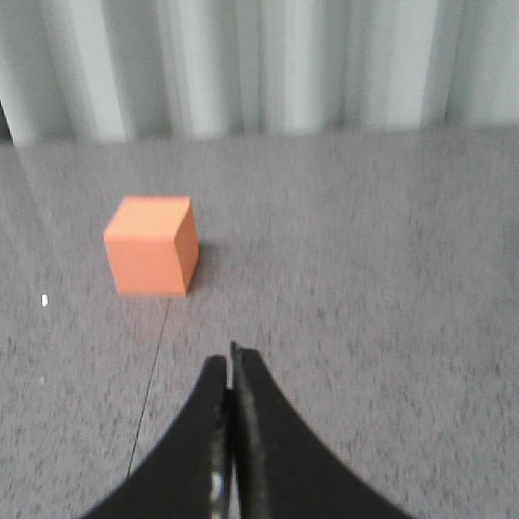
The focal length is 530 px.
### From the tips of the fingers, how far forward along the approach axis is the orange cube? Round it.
0.30 meters

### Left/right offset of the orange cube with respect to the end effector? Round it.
0.06 meters left

